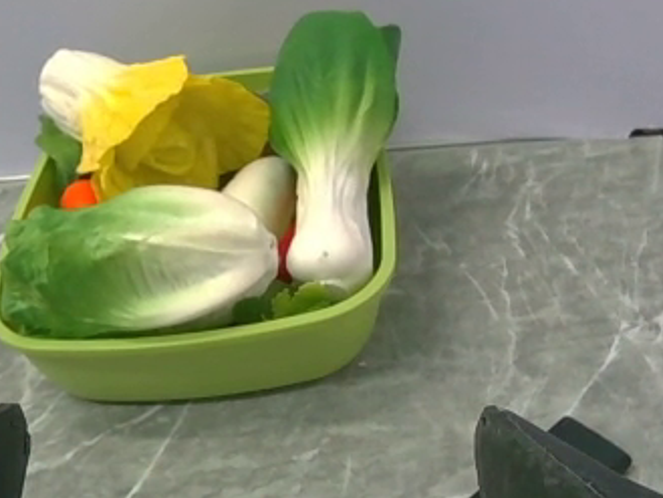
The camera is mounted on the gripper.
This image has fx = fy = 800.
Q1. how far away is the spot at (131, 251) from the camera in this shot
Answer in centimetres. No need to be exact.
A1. Approx. 45 centimeters

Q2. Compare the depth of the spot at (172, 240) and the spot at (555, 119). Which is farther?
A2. The spot at (555, 119)

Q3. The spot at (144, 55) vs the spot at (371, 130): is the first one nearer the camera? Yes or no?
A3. No

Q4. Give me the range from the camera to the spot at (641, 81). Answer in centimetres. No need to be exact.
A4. Approx. 73 centimeters

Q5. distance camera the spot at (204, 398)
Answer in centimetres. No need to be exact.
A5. Approx. 53 centimeters

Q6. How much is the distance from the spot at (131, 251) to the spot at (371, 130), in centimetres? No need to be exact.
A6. Approx. 20 centimeters

